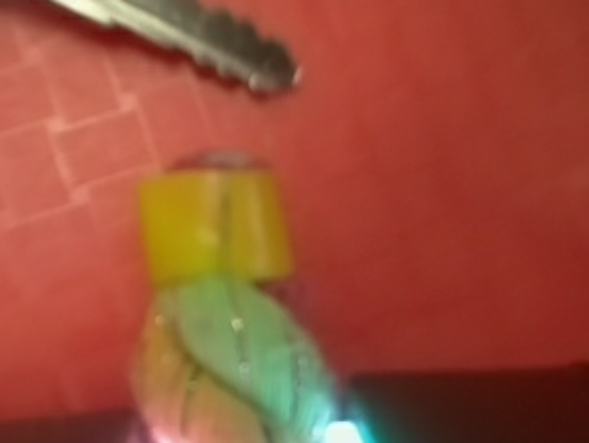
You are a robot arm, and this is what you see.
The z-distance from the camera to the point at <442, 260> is 79 mm.
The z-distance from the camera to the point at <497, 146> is 81 mm.
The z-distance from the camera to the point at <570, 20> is 84 mm.
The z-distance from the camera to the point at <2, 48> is 74 mm.
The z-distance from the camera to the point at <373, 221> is 78 mm.
